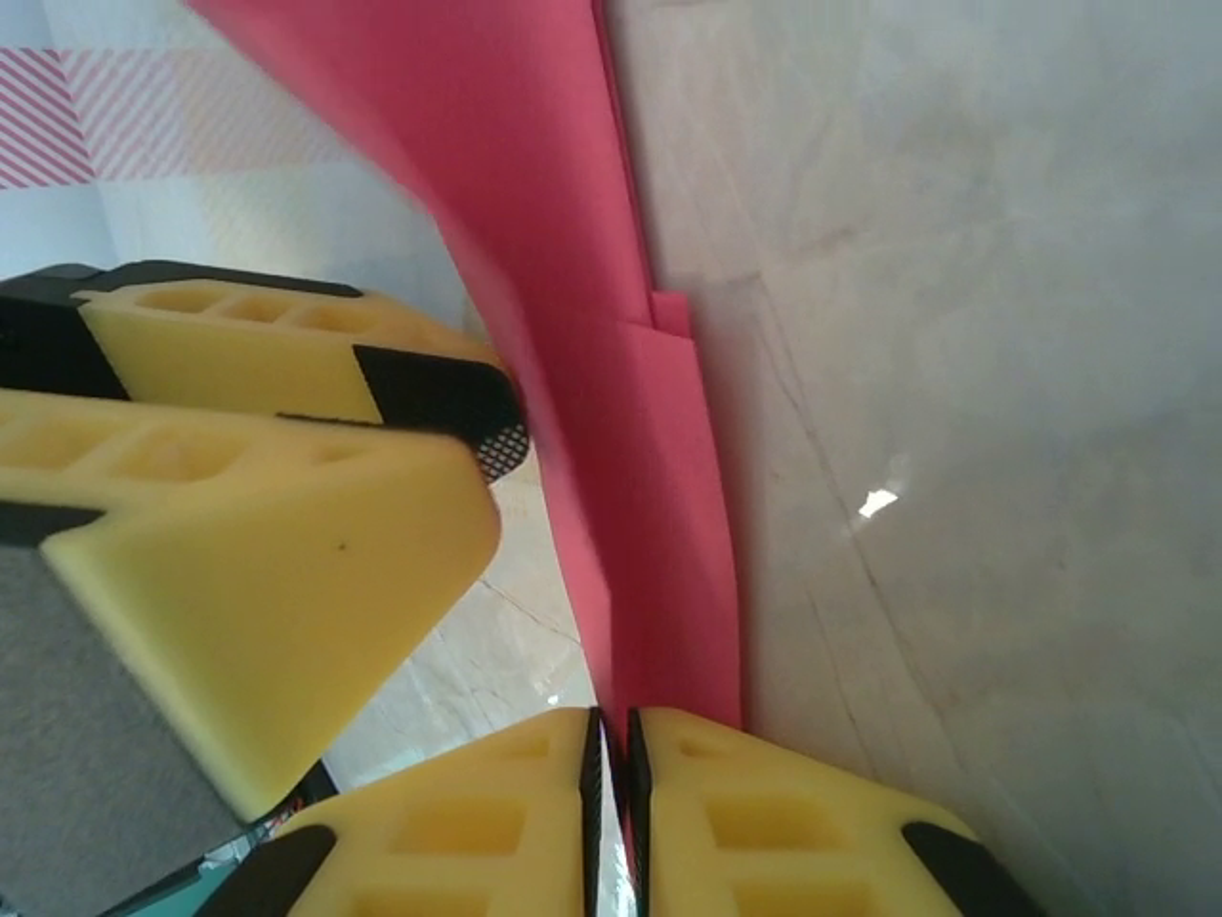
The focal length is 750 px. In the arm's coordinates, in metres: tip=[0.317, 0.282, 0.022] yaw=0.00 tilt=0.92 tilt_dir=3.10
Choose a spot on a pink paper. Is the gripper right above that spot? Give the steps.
Pink paper: pixel (482, 100)
Where the gripper would land: (634, 732)
Error right in the picture: about -0.033 m
Error up in the picture: about 0.073 m
Picture right, in the arm's axes = (cos(yaw), sin(yaw)) = (cos(0.00), sin(0.00)) = (1.000, 0.000)
Picture up, in the arm's axes = (-sin(yaw), cos(yaw)) = (0.000, 1.000)
Move = error right * picture right + error up * picture up = -0.033 * (1.000, 0.000) + 0.073 * (0.000, 1.000) = (-0.033, 0.073) m
New position = tip + move = (0.317, 0.282) + (-0.033, 0.073) = (0.284, 0.355) m
Distance to move = sqrt((-0.033)^2 + 0.073^2) = 0.080 m
Lined up (within 0.02 m)? 0.080 >= 0.02, so no
